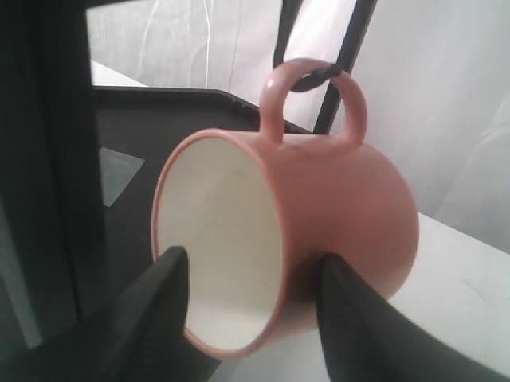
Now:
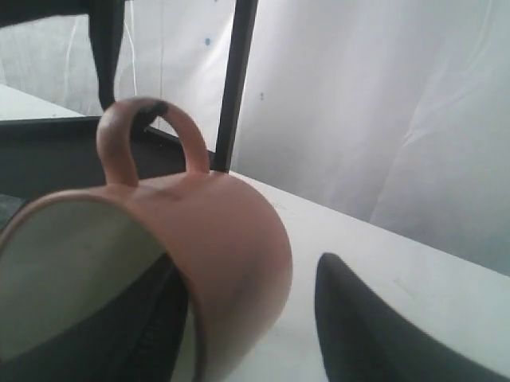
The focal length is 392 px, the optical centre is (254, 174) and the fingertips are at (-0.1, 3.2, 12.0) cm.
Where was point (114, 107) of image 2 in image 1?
[282, 67]
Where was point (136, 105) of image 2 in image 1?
[307, 66]
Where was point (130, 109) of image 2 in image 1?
[298, 70]
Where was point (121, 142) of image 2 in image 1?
[280, 100]
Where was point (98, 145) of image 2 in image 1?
[260, 100]
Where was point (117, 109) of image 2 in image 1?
[285, 69]
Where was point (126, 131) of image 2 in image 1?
[285, 92]
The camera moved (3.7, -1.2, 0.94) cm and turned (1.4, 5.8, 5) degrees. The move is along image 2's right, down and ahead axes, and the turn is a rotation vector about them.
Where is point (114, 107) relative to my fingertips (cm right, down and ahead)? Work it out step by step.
Match in image 1: (282, 67)
Lens distortion: small
Corrected for the turn = (282, 67) rotated by (-1.4, -5.8, -5) degrees = (233, 77)
Parallax in x = 233 − 114 = 119 px
Pixels from centre = 233 − 254 = -21 px
Depth = (focal length × move right − pixels from centre × move ahead) / parallax = (392 × 3.7 − (-21) × 0.94) / 119 = (1450.4 − (-19.74)) / 119 = 1470.14 / 119 = 12.4 cm
Right of the camera = (x − centre x) × depth / focal length = (114 − 254) × 12.4 / 392 = -4.4 cm
Down from the camera = (y − centre y) × depth / focal length = (107 − 174) × 12.4 / 392 = -2.1 cm
Offset = (right, down, depth) − fingertips = (-4.4, -2.1, 12.4) − (-0.1, 3.2, 12.0) = (-4.3, -5.3, 0.4) cm
Would the fingertips close on that exact spot? no
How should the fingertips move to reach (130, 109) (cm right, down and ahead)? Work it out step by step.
Match in image 1: (298, 70)
Lens distortion: small
Corrected for the turn = (298, 70) rotated by (-1.4, -5.8, -5) degrees = (249, 79)
Parallax in x = 249 − 130 = 119 px
Pixels from centre = 249 − 254 = -5 px
Depth = (focal length × move right − pixels from centre × move ahead) / parallax = (392 × 3.7 − (-5) × 0.94) / 119 = (1450.4 − (-4.7)) / 119 = 1455.1 / 119 = 12.2 cm
Right of the camera = (x − centre x) × depth / focal length = (130 − 254) × 12.2 / 392 = -3.9 cm
Down from the camera = (y − centre y) × depth / focal length = (109 − 174) × 12.2 / 392 = -2.0 cm
Offset = (right, down, depth) − fingertips = (-3.9, -2.0, 12.2) − (-0.1, 3.2, 12.0) = (-3.8, -5.2, 0.2) cm
Would the fingertips close on that exact spot? no
